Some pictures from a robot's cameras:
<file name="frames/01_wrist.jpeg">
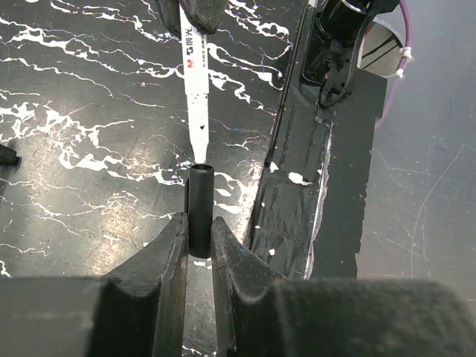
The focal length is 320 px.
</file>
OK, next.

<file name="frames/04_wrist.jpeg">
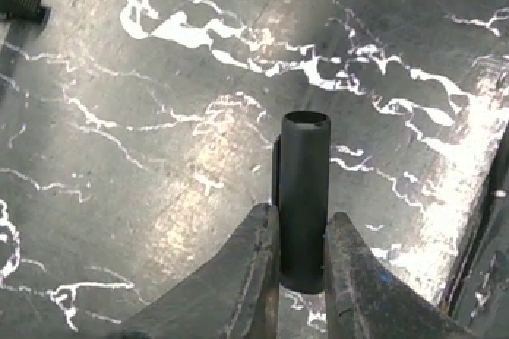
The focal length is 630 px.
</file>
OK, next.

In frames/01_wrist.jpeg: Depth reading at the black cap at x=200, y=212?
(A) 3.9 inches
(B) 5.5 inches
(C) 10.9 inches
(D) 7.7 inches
B
